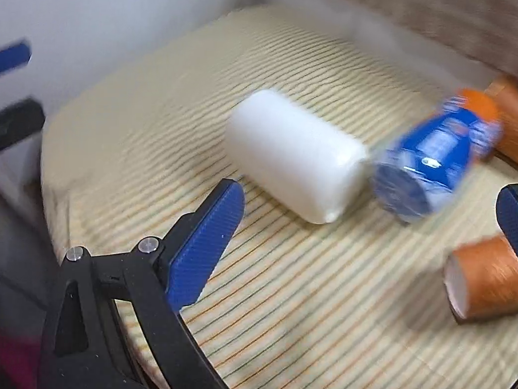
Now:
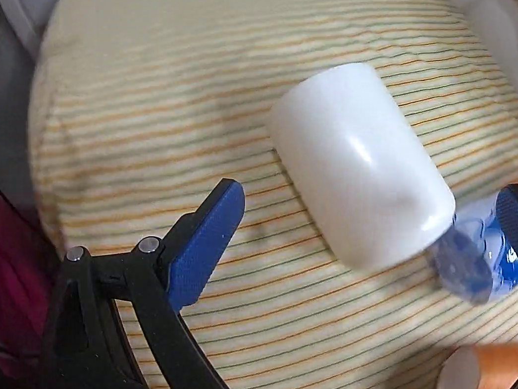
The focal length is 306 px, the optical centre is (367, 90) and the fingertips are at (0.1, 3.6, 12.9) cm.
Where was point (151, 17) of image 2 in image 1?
[122, 130]
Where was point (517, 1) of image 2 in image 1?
[377, 9]
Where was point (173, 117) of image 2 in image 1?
[162, 185]
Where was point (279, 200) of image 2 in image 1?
[255, 208]
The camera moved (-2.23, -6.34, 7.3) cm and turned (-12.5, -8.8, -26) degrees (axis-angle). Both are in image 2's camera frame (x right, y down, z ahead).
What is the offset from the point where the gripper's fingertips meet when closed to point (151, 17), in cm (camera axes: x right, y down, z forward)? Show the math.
In image 1: (122, 130)
Lens distortion: too large to triangulate
Depth by eye ≈ 20.6 cm
Right of the camera ≈ -18.3 cm
Down from the camera ≈ -6.1 cm
From the fingertips = (right, down, depth) − fingertips = (-18.3, -6.1, 20.6) − (0.1, 3.6, 12.9) = (-18.4, -9.7, 7.7) cm
Between the fingers? no
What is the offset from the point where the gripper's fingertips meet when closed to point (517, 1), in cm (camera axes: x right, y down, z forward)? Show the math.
In image 1: (377, 9)
Lens distortion: too large to triangulate
Depth by eye ≈ 28.1 cm
Right of the camera ≈ 15.5 cm
Down from the camera ≈ -9.2 cm
From the fingertips = (right, down, depth) − fingertips = (15.5, -9.2, 28.1) − (0.1, 3.6, 12.9) = (15.4, -12.8, 15.2) cm
Between the fingers? no
